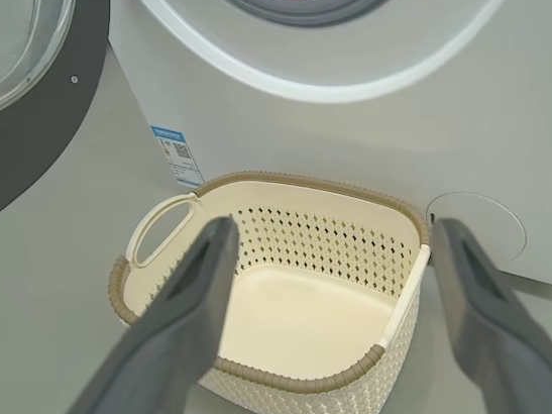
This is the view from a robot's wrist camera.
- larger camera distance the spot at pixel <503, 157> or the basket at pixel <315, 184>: the basket at pixel <315, 184>
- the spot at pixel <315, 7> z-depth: 46.5 cm
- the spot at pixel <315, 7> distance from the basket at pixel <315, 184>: 18.1 cm
